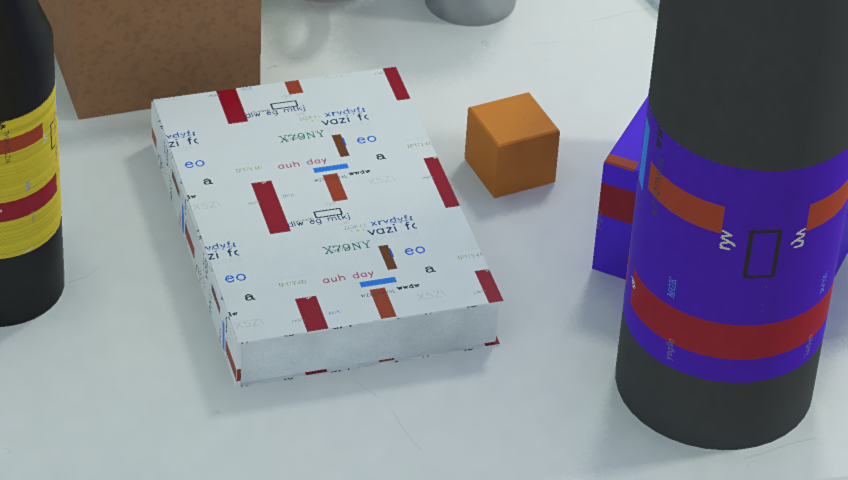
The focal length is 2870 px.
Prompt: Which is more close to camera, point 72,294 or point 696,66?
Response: That's point 696,66.

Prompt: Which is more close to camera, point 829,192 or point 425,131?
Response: That's point 829,192.

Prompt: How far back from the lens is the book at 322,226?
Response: Roughly 1.30m.

